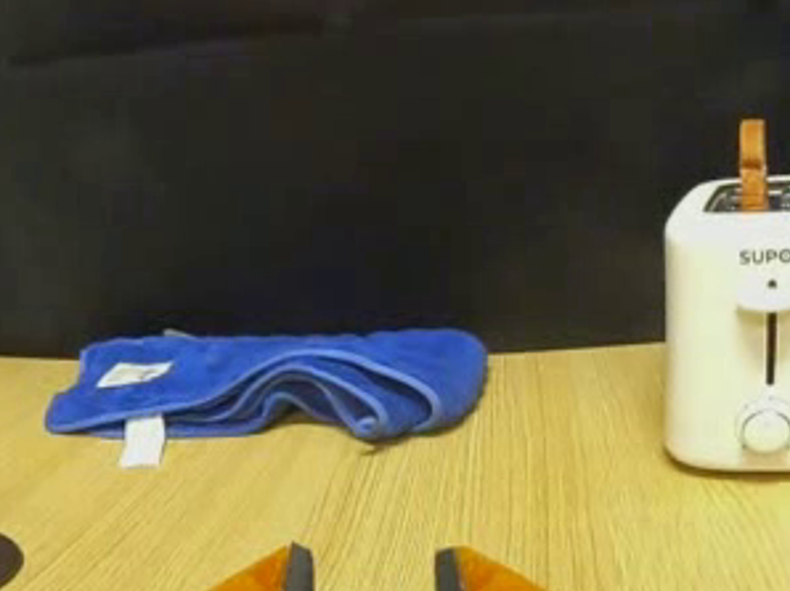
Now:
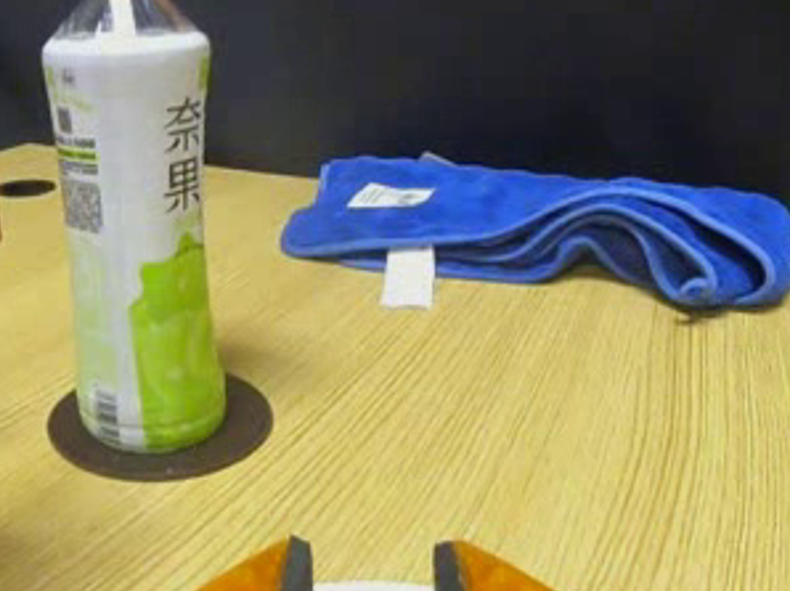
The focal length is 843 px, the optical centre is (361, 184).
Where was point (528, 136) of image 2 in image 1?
[244, 303]
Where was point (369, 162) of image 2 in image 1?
[120, 343]
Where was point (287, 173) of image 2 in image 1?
[56, 358]
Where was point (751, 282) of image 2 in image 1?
[421, 413]
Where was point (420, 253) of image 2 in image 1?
[151, 420]
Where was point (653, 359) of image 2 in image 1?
[333, 487]
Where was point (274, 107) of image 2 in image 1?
[35, 301]
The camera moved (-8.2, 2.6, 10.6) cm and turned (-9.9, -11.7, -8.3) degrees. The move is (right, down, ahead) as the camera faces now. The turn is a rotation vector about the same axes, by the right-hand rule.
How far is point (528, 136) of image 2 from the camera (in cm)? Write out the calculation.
Same point in image 1: (244, 303)
Lens distortion: too large to triangulate
Depth by eye ≈ 60.5 cm
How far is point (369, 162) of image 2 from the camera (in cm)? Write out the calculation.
Same point in image 1: (120, 343)
Lens distortion: too large to triangulate
Depth by eye ≈ 65.1 cm
